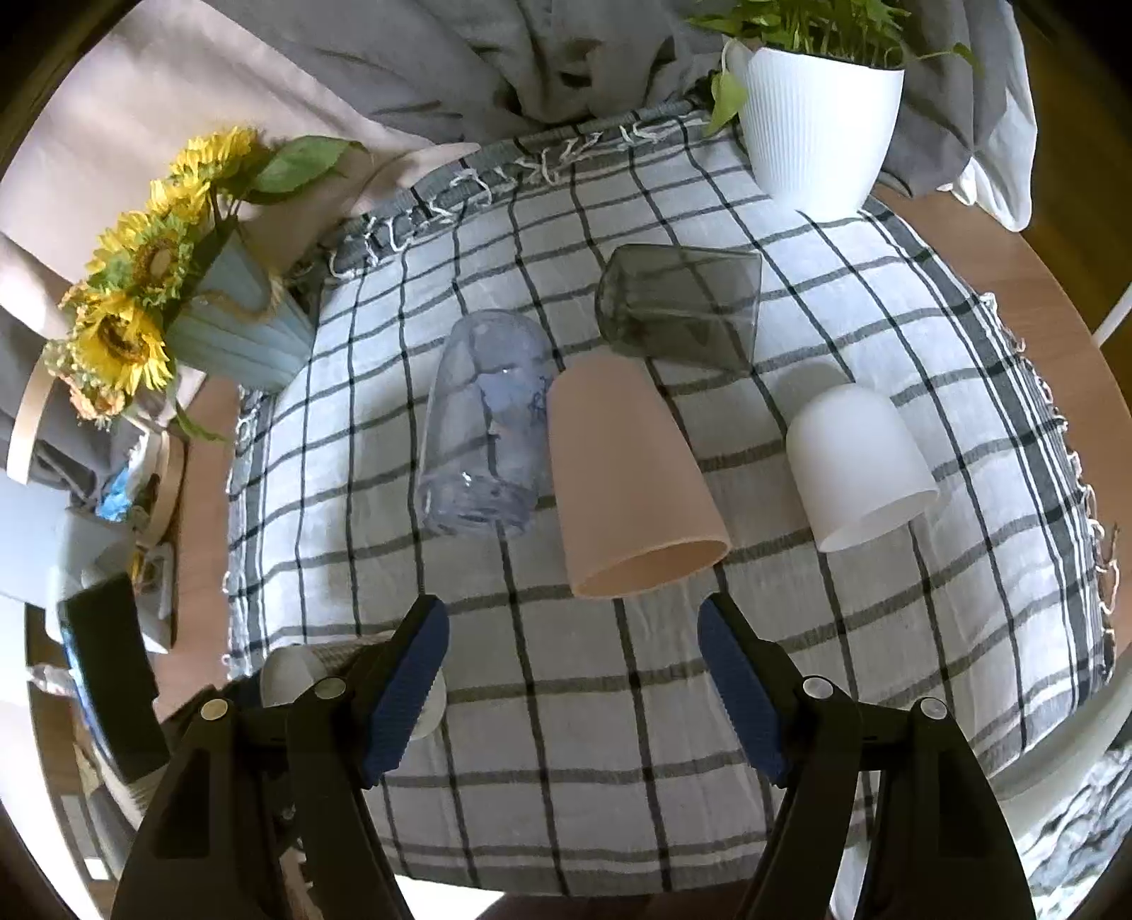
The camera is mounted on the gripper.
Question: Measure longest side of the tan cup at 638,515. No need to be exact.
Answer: 12 centimeters

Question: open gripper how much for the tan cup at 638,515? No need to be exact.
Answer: 6 centimeters

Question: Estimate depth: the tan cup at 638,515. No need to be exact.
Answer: 17 centimeters

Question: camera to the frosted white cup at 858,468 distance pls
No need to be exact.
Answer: 16 centimeters

